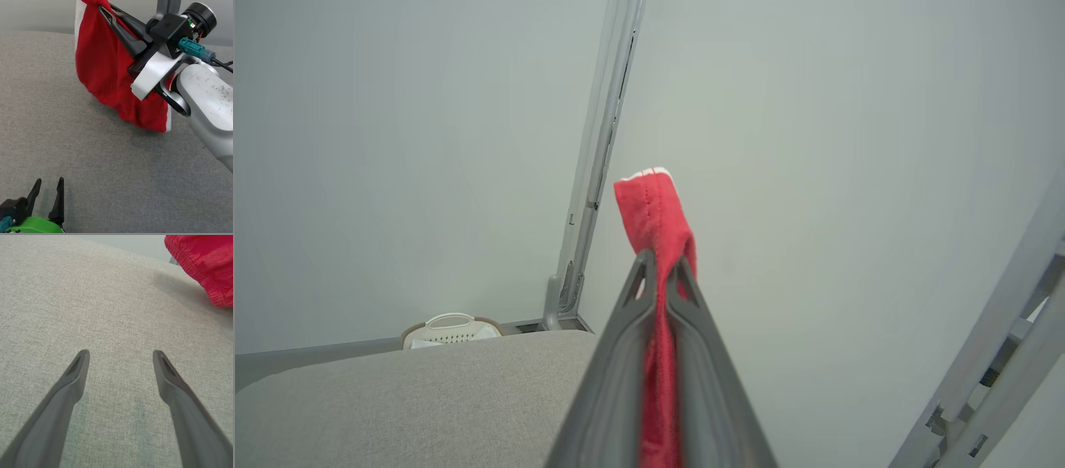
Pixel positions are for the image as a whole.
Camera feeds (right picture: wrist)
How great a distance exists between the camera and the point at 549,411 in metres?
0.42

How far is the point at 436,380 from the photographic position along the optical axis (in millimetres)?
419

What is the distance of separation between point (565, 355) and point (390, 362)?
9.71 inches

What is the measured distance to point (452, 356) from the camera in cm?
47.0

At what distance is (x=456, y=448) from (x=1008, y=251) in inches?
24.88

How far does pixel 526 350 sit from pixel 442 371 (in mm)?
123

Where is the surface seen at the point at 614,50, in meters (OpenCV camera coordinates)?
(-0.082, -0.424, 0.743)

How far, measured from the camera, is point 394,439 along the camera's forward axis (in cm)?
32.7

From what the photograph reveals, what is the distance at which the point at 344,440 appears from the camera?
313 millimetres

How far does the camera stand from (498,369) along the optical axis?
46.6cm

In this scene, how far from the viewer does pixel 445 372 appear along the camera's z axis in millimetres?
433

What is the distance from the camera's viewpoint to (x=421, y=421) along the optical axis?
355 mm

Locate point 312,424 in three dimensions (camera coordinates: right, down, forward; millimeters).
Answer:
(-361, 206, 317)

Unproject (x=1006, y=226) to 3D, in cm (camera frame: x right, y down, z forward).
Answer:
(38.7, -0.5, 32.7)

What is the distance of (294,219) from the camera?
0.54 m
